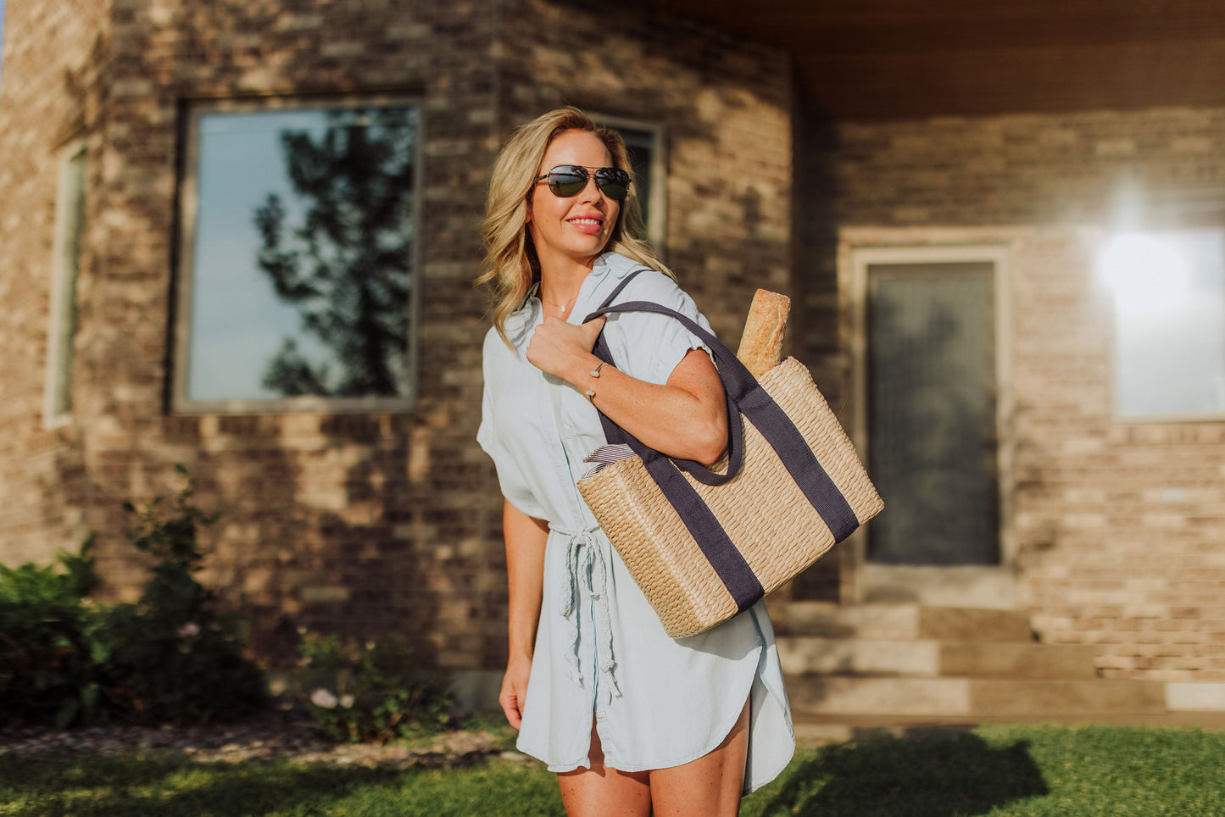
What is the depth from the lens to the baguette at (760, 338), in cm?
190.4
